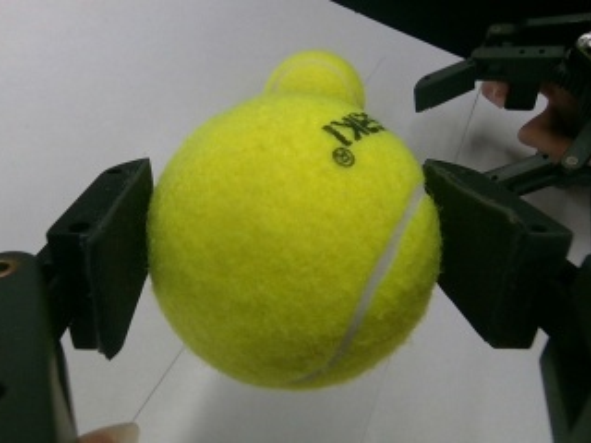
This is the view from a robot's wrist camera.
The estimated width of the fuzzy yellow tennis ball @ (x=294, y=227) is 0.065 meters.
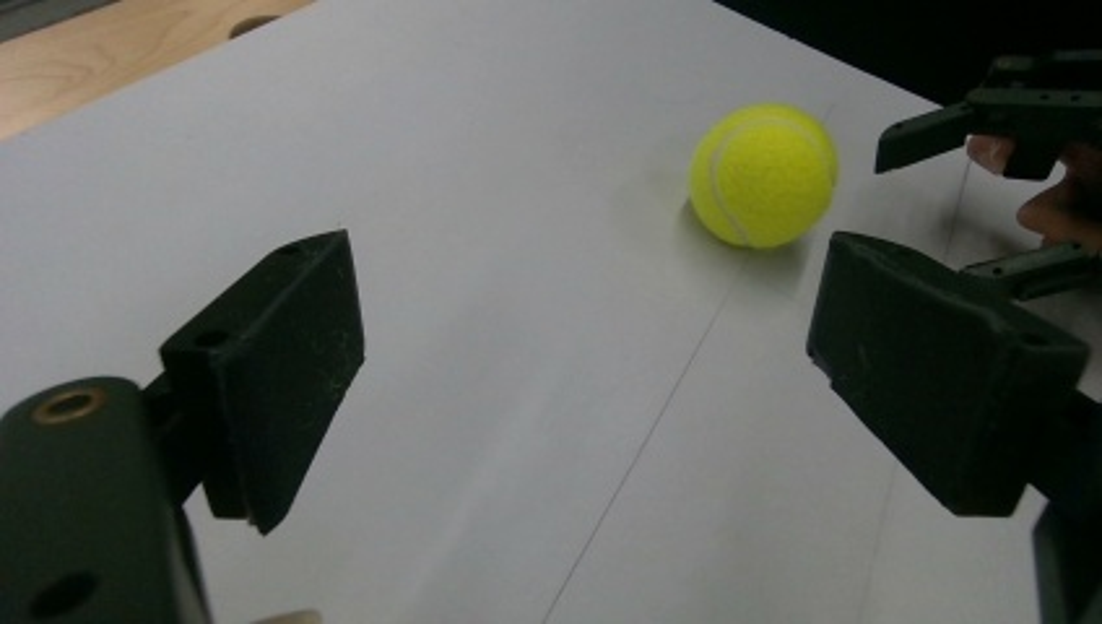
The estimated width of the tennis ball is 0.063 meters.
